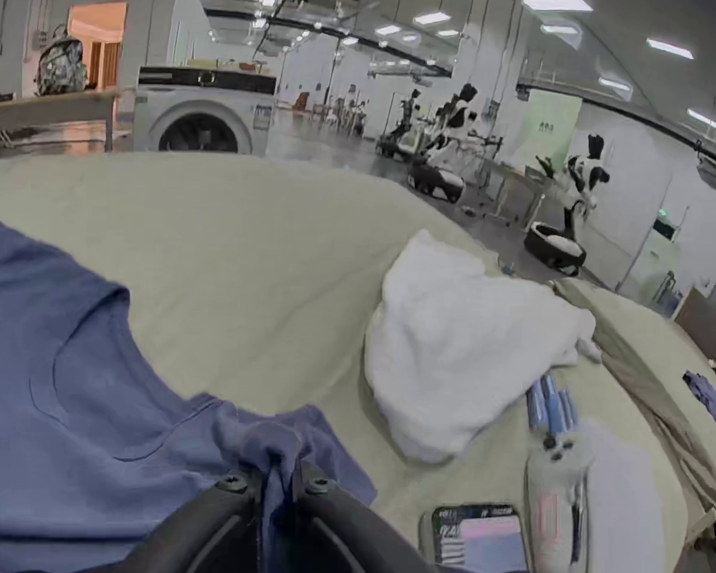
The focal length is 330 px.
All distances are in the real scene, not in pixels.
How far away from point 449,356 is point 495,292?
19.6 centimetres

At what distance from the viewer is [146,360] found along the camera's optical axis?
0.212 m

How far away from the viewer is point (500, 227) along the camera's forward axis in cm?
413.5

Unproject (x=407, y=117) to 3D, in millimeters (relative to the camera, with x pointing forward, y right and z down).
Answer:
(6217, 1119, -3338)

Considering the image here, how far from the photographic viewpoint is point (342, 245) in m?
0.489

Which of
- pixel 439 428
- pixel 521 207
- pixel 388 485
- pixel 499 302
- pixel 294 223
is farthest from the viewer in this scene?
pixel 521 207

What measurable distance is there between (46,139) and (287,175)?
476.8cm

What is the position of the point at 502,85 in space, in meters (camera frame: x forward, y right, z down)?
(5.584, 3.034, -3.897)

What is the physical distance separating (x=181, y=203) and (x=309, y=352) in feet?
1.178

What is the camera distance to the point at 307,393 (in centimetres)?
24.2

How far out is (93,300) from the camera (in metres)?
0.209

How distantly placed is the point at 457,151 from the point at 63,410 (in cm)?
481.4

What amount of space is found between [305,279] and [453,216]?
3650 millimetres

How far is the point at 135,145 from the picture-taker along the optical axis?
3.723 feet

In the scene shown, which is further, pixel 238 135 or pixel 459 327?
pixel 238 135

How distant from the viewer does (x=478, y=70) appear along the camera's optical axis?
5436 mm

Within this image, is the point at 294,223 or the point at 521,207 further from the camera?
the point at 521,207

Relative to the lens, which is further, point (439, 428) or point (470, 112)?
point (470, 112)

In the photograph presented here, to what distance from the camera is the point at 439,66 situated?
6.752m

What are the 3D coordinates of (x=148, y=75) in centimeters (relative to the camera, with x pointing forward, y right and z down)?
(100.5, -77.6, -89.6)

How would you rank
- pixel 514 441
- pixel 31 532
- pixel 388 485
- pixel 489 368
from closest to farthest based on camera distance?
pixel 31 532 < pixel 388 485 < pixel 514 441 < pixel 489 368

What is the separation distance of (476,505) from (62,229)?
1.777 feet

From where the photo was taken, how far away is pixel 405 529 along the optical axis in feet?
0.574
